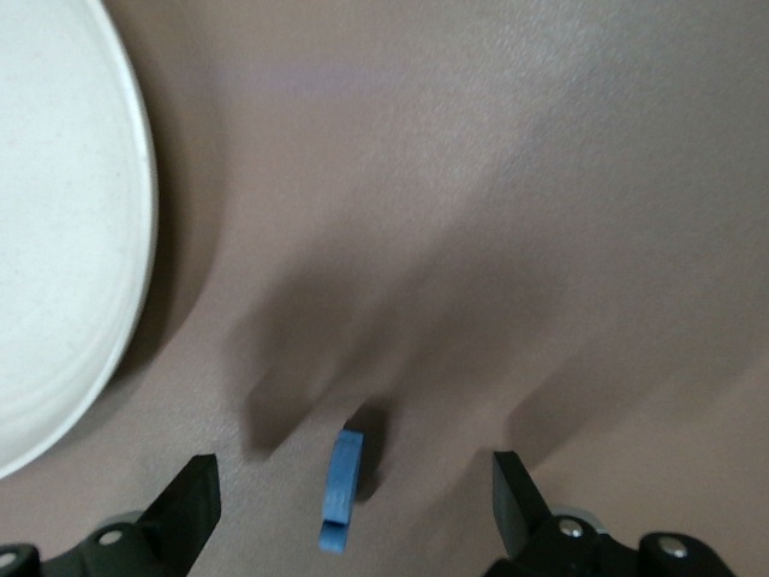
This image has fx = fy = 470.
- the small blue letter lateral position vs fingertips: Left by 0.3 centimeters
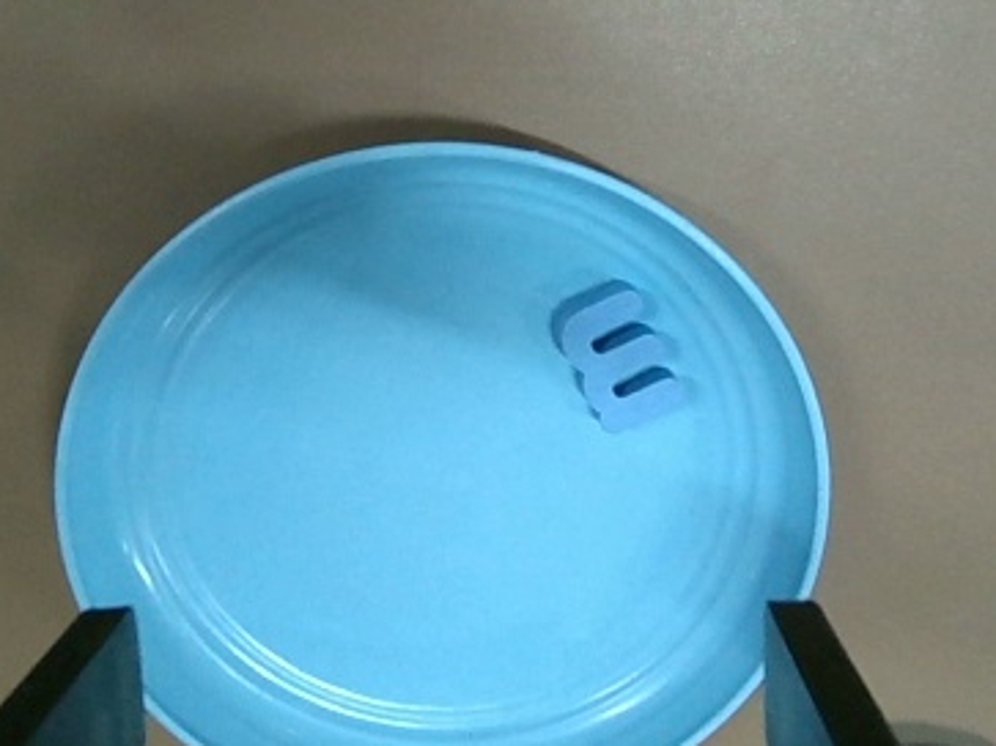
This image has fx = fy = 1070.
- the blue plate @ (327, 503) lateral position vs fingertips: Left by 4.2 centimeters
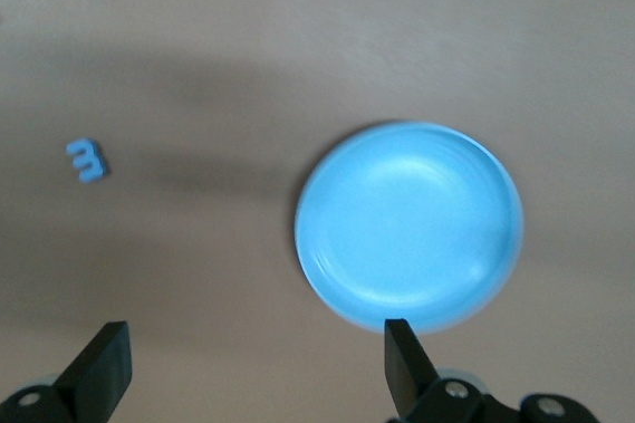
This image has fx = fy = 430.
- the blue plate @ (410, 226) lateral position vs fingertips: Right by 12.8 centimeters
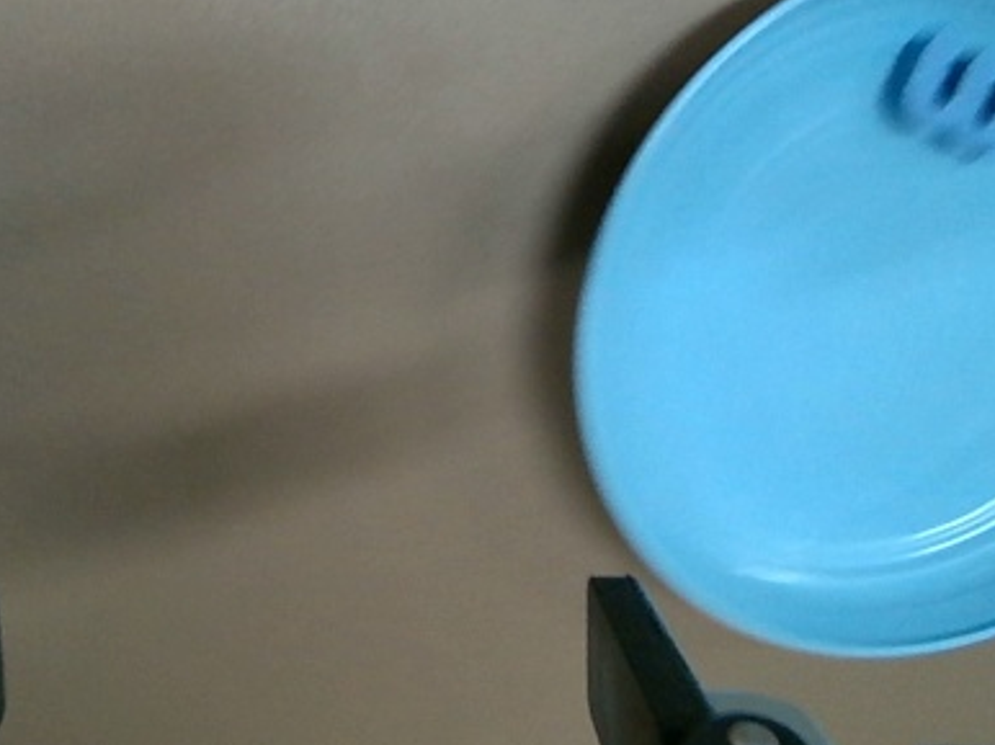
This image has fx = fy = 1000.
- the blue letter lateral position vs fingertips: Right by 16.8 centimeters
